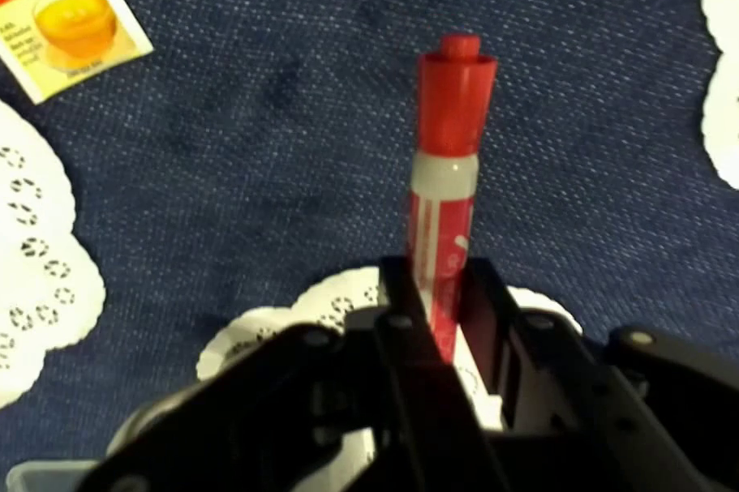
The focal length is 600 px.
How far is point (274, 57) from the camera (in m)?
0.228
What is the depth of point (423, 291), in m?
0.160
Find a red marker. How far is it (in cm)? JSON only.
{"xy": [456, 70], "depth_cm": 13.3}
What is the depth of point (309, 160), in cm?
25.2
